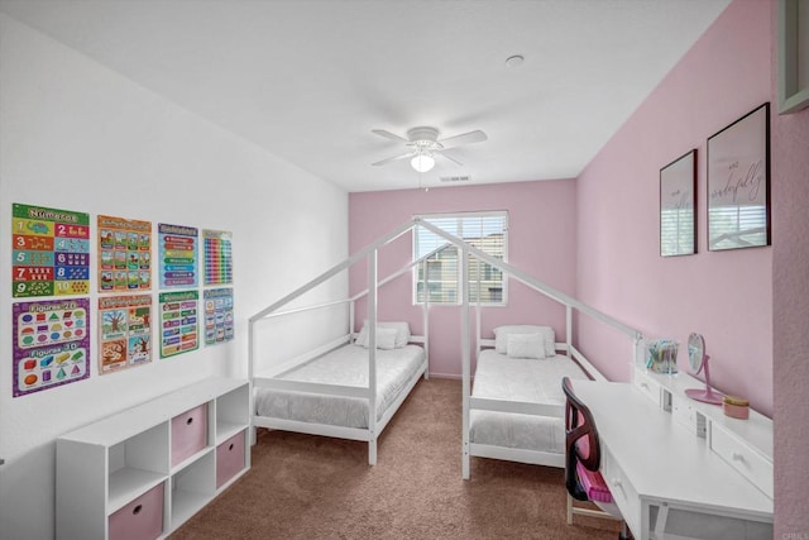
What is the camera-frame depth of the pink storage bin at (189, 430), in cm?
206.2
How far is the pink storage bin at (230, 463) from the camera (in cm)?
237.1
